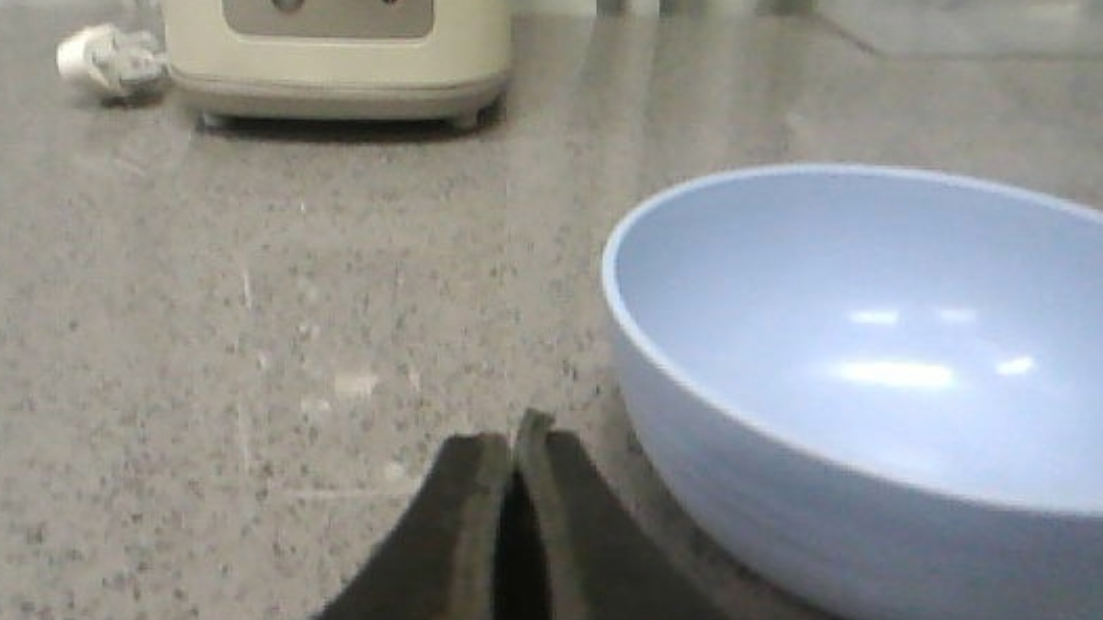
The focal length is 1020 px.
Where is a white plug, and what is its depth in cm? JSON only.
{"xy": [114, 63], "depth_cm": 46.6}
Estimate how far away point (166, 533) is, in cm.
22.1
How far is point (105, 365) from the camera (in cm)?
28.0
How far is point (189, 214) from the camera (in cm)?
37.1
